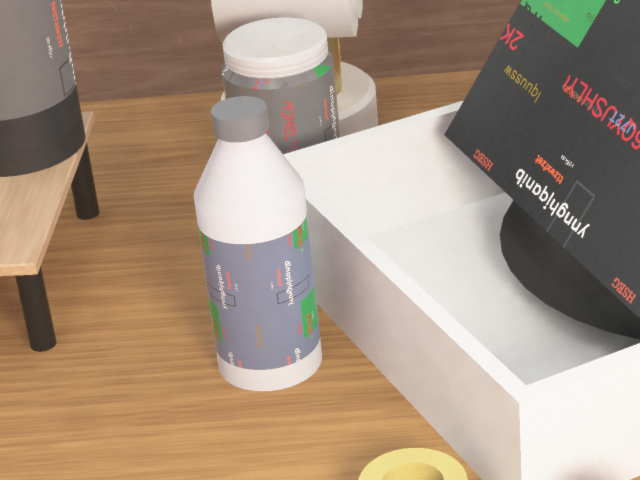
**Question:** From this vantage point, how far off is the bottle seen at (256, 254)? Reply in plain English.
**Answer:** 0.882 meters or so.

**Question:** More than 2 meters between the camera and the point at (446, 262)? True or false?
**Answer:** false

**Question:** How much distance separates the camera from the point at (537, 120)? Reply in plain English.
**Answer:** It's roughly 0.958 meters from the lens.

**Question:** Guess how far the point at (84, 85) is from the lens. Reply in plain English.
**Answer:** Estimated at 1.546 meters.

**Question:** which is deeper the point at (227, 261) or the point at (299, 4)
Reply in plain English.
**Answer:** That would be the point at (299, 4).

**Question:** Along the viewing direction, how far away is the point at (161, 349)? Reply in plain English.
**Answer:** Close to 0.975 meters.

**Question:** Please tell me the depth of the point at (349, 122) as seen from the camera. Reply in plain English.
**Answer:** Roughly 1.157 meters.

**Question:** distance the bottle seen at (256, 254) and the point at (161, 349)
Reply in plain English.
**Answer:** ~0.126 meters

